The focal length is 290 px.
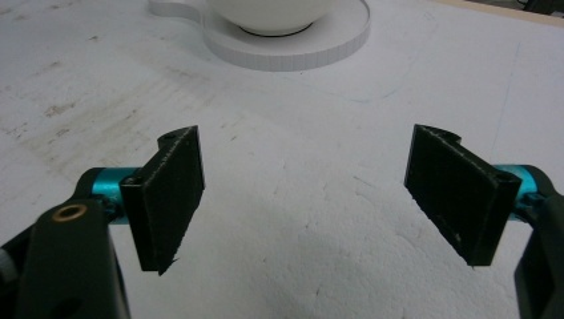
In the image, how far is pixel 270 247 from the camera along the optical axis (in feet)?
0.47

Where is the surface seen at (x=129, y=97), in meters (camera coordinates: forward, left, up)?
(0.229, 0.121, 0.049)

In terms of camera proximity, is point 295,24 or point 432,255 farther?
point 295,24

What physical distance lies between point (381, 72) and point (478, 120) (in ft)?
0.26

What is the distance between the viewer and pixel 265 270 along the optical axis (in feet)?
0.45

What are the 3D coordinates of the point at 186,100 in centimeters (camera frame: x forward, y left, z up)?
(22.3, 7.3, 4.5)

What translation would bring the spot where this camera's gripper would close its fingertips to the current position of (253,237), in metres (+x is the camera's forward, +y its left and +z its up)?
(0.036, 0.023, -0.034)

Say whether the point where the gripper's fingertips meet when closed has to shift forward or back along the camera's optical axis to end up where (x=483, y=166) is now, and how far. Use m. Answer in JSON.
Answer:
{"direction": "back", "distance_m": 0.036}

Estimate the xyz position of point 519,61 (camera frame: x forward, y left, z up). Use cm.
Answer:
(23.7, -19.7, 8.1)

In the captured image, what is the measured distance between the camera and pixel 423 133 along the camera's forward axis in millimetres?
98

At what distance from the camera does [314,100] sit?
21.7cm

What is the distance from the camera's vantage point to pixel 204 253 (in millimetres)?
144

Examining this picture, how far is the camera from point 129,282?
0.447ft

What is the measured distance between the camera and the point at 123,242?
14.7 centimetres

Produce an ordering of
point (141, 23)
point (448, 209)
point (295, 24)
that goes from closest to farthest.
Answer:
point (448, 209)
point (295, 24)
point (141, 23)

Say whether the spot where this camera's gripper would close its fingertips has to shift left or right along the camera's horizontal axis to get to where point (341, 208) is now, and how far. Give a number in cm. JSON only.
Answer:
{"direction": "right", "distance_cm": 2.3}

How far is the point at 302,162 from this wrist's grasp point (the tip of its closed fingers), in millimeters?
66

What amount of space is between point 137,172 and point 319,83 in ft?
0.59

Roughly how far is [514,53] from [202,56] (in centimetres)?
27.0

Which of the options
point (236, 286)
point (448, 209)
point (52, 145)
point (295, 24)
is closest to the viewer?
point (448, 209)

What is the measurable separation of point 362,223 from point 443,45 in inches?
7.91

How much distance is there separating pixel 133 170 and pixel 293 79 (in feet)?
0.57

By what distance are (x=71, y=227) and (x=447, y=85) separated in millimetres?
246

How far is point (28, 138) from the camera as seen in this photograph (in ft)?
0.67

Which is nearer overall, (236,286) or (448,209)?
(448,209)

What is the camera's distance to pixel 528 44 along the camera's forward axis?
0.831 ft

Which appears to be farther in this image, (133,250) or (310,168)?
(310,168)
